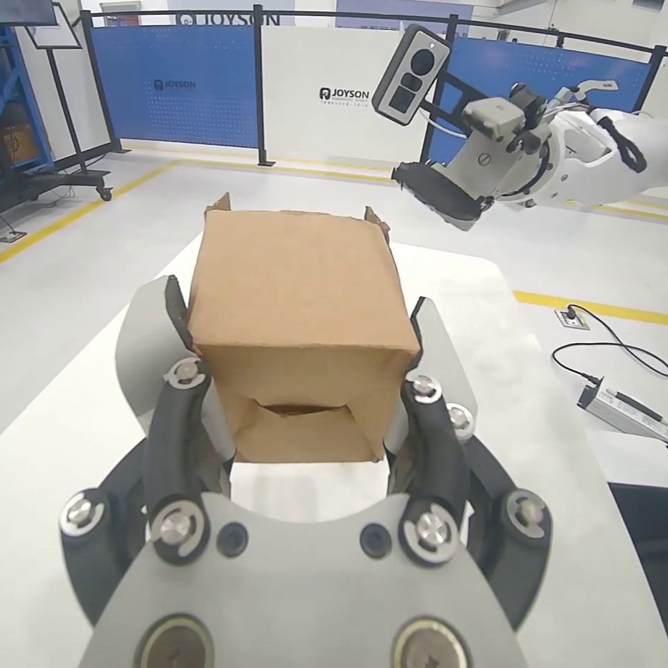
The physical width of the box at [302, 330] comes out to 6.6 cm.
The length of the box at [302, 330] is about 9.7 cm.
